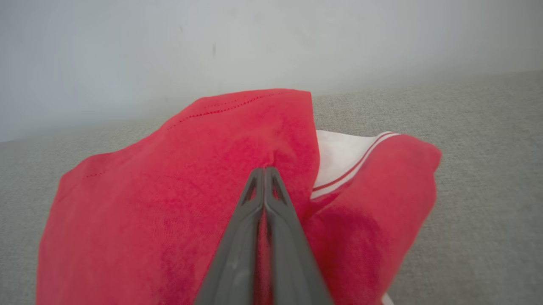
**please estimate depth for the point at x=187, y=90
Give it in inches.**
Roughly 14.1 inches

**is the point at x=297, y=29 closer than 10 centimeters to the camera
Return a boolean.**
False

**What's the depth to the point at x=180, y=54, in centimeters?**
Roughly 31.3 centimeters

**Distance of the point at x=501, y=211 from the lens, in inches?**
Roughly 4.1 inches

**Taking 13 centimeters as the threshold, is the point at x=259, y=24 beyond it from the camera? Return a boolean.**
True

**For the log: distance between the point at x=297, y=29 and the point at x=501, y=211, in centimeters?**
Roughly 28.8 centimeters

